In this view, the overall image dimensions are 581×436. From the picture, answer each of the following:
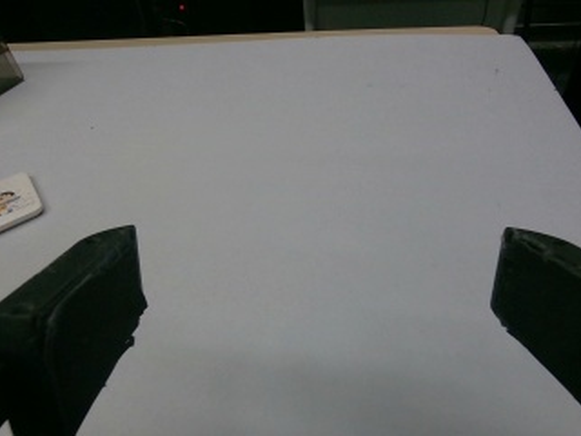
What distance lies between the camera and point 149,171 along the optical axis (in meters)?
0.265

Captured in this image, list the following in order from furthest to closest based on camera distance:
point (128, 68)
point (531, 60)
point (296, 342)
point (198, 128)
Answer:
1. point (128, 68)
2. point (531, 60)
3. point (198, 128)
4. point (296, 342)

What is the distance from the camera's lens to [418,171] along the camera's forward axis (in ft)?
0.785

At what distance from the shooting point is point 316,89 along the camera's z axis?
33.3 cm

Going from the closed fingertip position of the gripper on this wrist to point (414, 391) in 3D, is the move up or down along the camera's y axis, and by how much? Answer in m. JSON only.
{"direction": "down", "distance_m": 0.057}

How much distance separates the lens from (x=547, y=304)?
3.03 inches

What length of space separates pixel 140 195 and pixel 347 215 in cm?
13.0

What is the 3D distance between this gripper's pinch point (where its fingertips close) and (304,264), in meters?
0.083

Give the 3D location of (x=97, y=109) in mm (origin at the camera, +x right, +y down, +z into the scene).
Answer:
(-173, -97, 347)

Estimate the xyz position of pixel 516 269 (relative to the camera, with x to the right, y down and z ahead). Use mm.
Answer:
(48, 11, 84)

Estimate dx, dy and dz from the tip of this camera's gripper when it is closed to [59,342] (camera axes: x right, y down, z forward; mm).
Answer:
(-41, 12, -54)

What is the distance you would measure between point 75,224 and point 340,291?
16.1 centimetres

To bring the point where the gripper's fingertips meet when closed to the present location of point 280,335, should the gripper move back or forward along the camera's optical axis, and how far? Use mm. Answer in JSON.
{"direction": "forward", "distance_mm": 53}

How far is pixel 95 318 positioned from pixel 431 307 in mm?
140

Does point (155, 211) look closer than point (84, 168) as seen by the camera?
Yes

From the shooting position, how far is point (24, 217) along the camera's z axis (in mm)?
233

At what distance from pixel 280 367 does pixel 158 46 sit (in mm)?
433

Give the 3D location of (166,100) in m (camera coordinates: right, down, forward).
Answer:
(-0.110, -0.104, 0.346)

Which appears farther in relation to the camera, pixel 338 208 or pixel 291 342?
pixel 338 208

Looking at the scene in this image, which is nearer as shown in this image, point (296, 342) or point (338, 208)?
point (296, 342)

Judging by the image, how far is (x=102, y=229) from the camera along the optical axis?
225 millimetres

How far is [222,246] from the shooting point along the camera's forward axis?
0.207m

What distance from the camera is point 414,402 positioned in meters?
0.142

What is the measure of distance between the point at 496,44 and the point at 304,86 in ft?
0.619

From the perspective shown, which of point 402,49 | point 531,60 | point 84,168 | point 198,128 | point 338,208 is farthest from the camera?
point 402,49

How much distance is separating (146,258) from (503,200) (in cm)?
19.3

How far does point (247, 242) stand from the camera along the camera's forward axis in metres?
0.207
